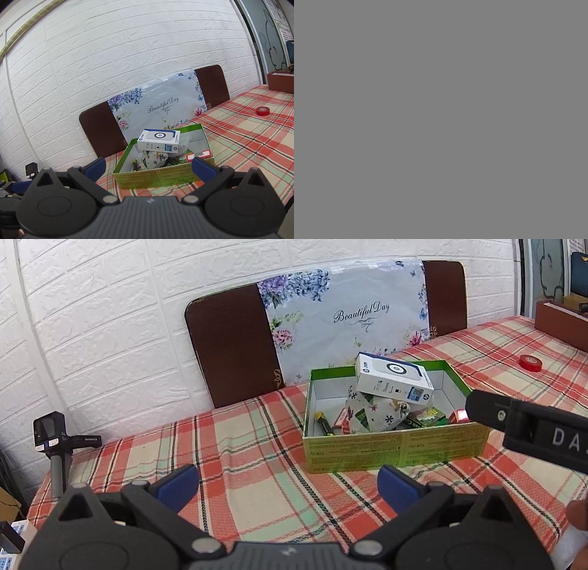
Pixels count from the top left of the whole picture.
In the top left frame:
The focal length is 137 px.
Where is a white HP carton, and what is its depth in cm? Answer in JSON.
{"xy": [159, 142], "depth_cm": 36.7}
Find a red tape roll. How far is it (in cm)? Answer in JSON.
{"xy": [262, 110], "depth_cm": 45.3}
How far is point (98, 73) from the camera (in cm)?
58.4
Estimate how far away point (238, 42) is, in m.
0.73
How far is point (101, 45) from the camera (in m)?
0.55
